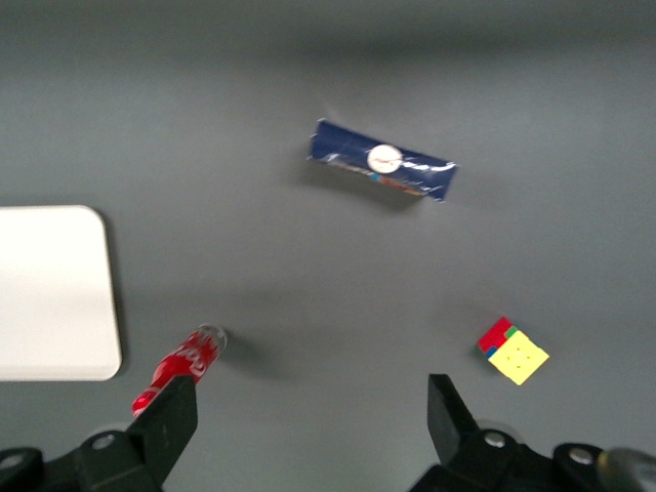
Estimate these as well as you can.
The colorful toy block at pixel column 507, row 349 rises 5.4 cm from the work surface.
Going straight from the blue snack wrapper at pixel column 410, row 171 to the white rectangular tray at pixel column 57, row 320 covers 57.2 cm.
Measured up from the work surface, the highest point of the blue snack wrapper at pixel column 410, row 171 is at 12.7 cm.
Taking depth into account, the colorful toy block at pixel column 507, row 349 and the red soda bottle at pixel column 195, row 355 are 40.6 cm apart.
